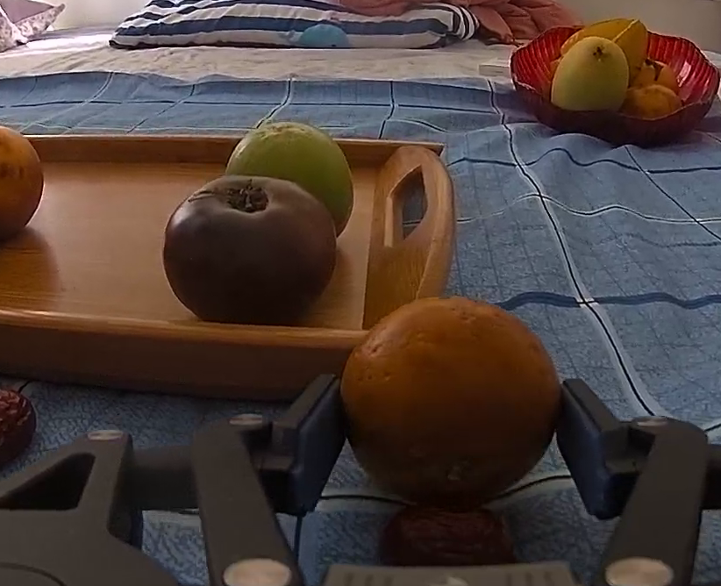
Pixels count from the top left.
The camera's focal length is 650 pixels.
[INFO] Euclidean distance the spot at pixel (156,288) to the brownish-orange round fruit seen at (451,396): 0.18 m
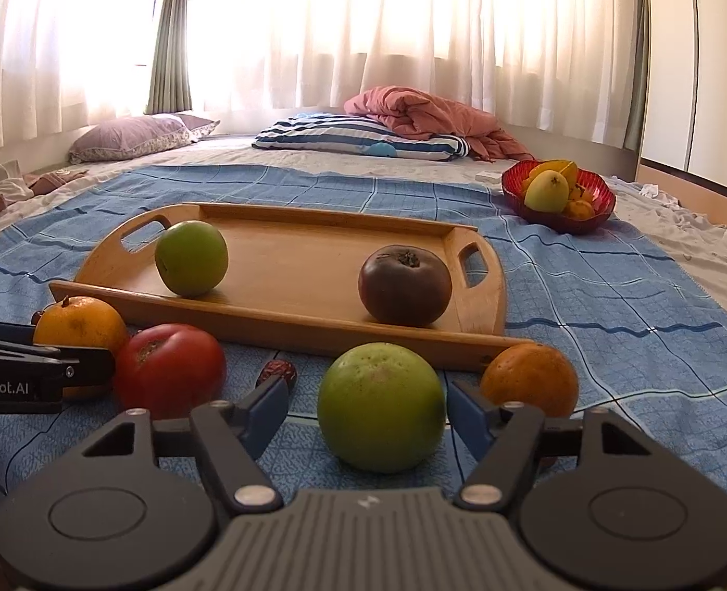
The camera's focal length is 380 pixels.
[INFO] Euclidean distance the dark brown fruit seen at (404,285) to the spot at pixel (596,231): 0.49 m
